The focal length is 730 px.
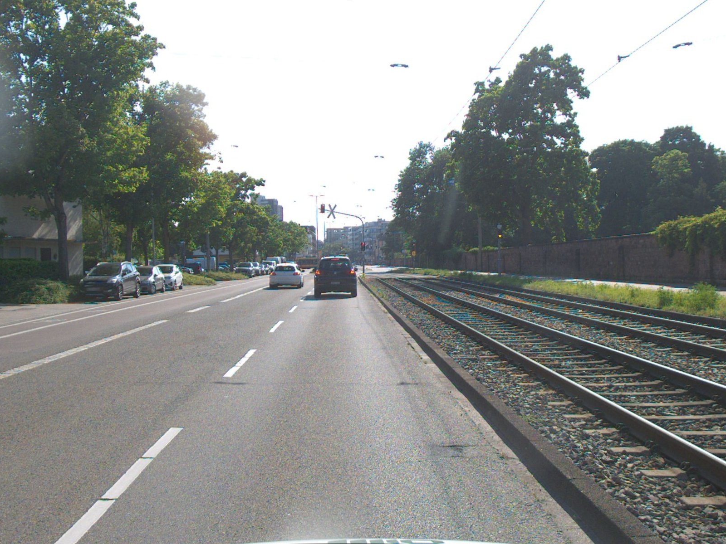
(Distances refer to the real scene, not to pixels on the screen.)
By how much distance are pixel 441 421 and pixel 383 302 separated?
59.6 feet

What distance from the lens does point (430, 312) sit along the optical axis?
20.3 meters

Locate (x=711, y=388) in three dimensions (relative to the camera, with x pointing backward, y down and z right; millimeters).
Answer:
(-8265, 1237, 3881)

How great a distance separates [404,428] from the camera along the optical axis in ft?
21.6

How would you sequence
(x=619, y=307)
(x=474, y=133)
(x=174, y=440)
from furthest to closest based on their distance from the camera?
(x=474, y=133)
(x=619, y=307)
(x=174, y=440)

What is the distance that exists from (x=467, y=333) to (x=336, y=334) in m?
2.59

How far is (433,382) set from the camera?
29.6 ft

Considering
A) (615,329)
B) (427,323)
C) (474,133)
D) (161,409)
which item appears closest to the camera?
(161,409)

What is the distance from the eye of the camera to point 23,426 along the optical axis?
6537mm

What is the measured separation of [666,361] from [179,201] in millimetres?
47085

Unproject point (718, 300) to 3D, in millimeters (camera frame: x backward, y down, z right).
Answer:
(-17384, 646, 8337)

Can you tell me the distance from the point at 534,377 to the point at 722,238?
2067 centimetres

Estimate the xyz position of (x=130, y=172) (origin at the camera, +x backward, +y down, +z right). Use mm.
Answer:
(-36928, -4835, -11806)

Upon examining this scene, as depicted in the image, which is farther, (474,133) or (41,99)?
(474,133)

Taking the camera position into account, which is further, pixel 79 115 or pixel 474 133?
pixel 474 133

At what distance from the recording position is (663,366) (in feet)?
31.2

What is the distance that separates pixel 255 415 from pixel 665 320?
39.4 feet

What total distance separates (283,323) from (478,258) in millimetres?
57174

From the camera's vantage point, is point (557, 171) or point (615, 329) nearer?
point (615, 329)

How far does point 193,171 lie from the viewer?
47.1 meters

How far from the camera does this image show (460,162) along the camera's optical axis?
183ft

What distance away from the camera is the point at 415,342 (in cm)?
1325

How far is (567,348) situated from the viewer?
12.3 m
